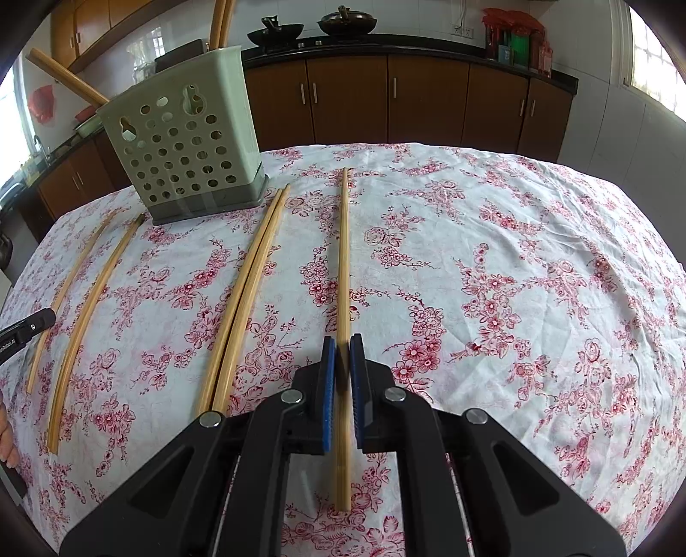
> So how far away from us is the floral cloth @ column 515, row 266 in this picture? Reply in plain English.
Approximately 6.4 in.
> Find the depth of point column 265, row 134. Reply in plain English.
About 47.1 in from the camera.
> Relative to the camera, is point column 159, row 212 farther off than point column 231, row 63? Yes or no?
yes
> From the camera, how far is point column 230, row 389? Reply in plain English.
It's about 4.6 in away.
